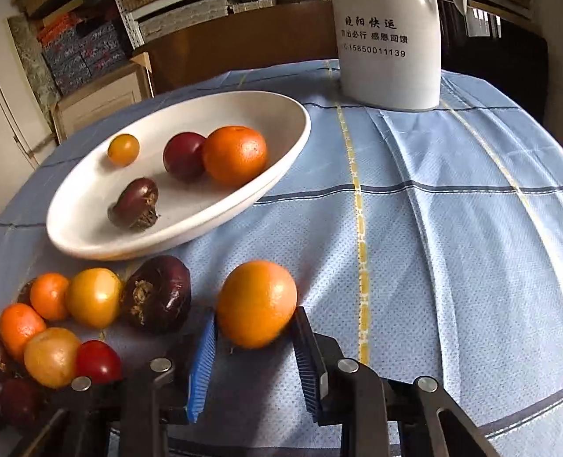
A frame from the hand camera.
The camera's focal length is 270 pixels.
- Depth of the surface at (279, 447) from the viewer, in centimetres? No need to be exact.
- 9 cm
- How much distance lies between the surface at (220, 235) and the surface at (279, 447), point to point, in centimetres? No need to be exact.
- 13 cm
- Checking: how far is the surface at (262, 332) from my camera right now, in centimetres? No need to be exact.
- 11 cm
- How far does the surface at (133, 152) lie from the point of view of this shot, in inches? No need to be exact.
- 10 in
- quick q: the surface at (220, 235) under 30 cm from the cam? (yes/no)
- yes
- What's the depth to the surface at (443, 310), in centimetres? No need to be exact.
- 12 cm
